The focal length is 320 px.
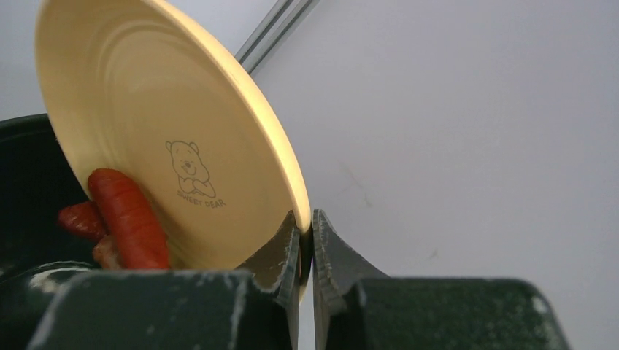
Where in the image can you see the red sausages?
[128, 219]

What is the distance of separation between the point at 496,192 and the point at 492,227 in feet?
0.124

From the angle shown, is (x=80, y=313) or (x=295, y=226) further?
(x=295, y=226)

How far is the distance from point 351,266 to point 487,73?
1.093 ft

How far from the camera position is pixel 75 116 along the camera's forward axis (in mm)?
204

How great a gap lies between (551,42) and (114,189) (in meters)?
0.395

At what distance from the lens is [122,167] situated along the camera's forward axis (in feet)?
0.712

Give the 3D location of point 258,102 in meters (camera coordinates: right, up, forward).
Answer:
(-0.018, 0.026, 0.111)

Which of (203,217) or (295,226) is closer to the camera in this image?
(295,226)

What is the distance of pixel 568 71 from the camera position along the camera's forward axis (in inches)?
11.55

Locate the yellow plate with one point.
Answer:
[168, 146]

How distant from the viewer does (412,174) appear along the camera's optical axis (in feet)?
1.260

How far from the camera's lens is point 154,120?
0.593 ft

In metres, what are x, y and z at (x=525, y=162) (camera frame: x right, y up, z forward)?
(0.219, 0.015, 0.318)

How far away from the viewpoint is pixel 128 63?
6.67 inches

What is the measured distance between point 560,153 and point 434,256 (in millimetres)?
167

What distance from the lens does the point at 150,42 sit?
0.154 m

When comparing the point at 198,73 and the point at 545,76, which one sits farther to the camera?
the point at 545,76

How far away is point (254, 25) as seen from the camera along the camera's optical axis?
49.0 cm
